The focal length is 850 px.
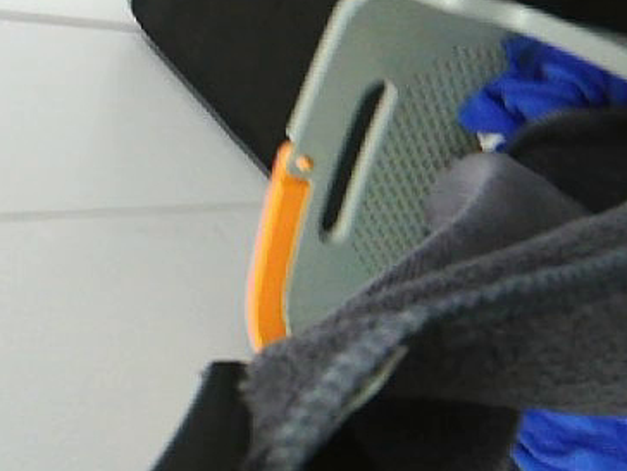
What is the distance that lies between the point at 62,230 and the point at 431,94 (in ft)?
1.022

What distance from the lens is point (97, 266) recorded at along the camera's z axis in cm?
64.0

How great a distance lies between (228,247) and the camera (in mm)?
716

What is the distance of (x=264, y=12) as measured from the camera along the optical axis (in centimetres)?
84.5

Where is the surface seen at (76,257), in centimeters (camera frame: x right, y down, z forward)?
(-18.1, 1.7, 64.0)

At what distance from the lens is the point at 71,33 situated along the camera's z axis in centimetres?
98.8

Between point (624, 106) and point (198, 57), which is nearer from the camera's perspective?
point (624, 106)

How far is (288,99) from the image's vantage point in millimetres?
819

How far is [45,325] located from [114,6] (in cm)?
59.6

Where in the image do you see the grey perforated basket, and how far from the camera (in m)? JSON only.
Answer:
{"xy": [395, 116], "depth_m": 0.531}

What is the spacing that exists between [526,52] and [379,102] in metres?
0.097

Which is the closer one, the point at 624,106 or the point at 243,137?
the point at 624,106

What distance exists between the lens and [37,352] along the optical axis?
1.793 feet

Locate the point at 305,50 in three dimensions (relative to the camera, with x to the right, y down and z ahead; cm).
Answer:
(-0.7, -17.4, 79.6)

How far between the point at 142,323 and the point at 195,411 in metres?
0.515

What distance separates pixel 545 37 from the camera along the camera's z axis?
15.86 inches

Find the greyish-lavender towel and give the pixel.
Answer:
[605,307]

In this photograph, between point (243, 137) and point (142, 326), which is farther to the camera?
point (243, 137)

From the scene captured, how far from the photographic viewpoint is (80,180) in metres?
0.732
